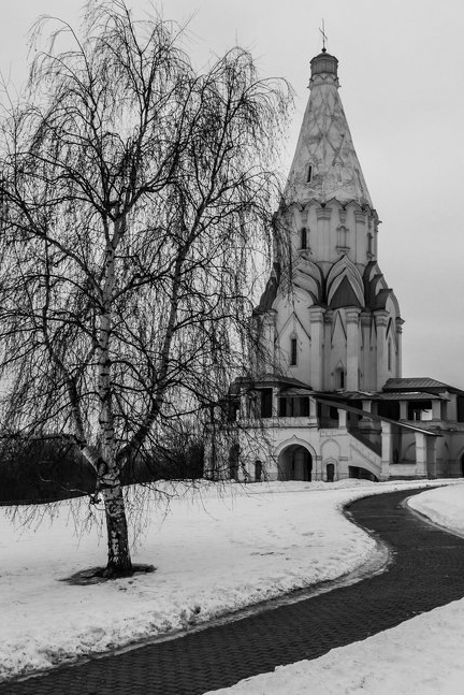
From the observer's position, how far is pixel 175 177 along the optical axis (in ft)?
42.6

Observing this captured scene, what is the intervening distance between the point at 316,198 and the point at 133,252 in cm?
5495

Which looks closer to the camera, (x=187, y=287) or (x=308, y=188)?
(x=187, y=287)

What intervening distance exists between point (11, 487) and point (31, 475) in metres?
2.44

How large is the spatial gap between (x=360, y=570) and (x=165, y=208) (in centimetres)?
724

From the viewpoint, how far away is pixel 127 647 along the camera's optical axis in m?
8.90

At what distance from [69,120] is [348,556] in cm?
937

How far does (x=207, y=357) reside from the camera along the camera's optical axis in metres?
12.9

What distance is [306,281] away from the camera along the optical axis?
6475 centimetres

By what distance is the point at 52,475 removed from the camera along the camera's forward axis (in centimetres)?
1276

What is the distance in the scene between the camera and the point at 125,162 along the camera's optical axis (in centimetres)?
1270

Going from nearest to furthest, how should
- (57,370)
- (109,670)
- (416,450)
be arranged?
(109,670) → (57,370) → (416,450)

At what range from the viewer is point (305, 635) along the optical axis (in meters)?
9.09

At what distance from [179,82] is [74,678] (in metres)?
9.77

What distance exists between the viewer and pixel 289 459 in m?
61.9

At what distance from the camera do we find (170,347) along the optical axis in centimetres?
1307

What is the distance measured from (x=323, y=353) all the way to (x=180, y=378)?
172 feet

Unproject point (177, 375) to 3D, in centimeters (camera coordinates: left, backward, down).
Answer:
(87, -1271, 45)

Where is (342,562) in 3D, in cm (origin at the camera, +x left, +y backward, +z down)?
(-202, -1448, 394)

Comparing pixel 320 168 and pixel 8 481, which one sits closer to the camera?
pixel 8 481

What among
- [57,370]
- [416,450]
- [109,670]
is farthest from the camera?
[416,450]

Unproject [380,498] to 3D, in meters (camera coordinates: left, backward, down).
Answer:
(-6.26, -33.18, 6.37)

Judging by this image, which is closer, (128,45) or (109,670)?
(109,670)
